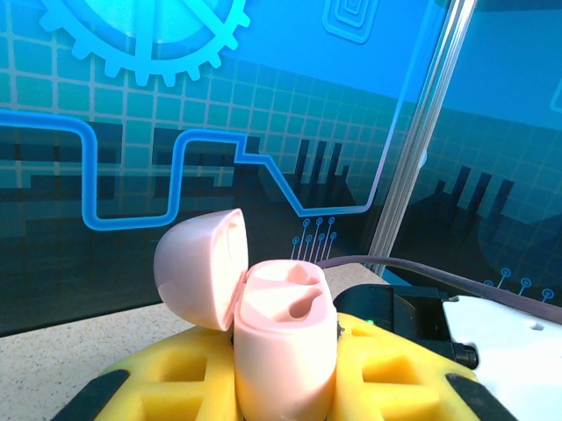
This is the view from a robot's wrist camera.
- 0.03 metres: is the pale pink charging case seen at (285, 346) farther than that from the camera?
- Yes
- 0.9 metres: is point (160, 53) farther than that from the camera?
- No
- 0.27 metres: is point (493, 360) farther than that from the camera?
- No
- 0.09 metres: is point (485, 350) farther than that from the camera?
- Yes
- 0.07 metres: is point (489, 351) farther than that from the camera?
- Yes
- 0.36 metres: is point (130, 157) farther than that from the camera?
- Yes
